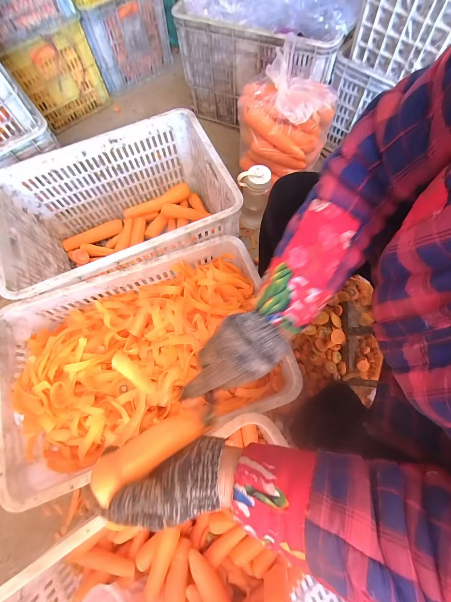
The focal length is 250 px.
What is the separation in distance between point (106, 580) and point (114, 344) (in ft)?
1.563

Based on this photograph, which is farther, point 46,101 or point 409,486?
point 46,101

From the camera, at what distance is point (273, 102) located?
2.111 ft

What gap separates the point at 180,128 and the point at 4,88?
1.282 ft

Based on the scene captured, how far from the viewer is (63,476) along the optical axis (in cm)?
49.8

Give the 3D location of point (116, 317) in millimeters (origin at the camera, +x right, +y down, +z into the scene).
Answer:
(-234, 36, 544)

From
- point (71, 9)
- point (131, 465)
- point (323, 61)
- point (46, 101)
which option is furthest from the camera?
point (46, 101)

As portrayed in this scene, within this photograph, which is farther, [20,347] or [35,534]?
[35,534]

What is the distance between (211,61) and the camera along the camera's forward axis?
0.825 meters

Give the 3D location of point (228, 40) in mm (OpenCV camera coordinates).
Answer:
(8, -762, 738)

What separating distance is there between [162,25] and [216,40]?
442 mm

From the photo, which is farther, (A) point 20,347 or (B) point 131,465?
(A) point 20,347

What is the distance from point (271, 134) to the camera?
67.5cm

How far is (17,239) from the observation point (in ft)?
1.961

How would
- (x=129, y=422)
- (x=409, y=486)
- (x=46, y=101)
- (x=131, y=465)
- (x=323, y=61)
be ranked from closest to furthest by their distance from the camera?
(x=409, y=486), (x=131, y=465), (x=129, y=422), (x=323, y=61), (x=46, y=101)

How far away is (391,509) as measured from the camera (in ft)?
0.675

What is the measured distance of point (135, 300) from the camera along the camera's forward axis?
0.581m

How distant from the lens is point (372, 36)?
25.39 inches

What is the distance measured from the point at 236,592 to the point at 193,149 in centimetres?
107.2

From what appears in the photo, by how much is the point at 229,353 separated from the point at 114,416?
1.062ft

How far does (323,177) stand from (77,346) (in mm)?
513

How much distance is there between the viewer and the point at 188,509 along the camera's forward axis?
233 millimetres

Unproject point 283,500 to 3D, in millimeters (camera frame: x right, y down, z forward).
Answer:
(52, 179, 226)
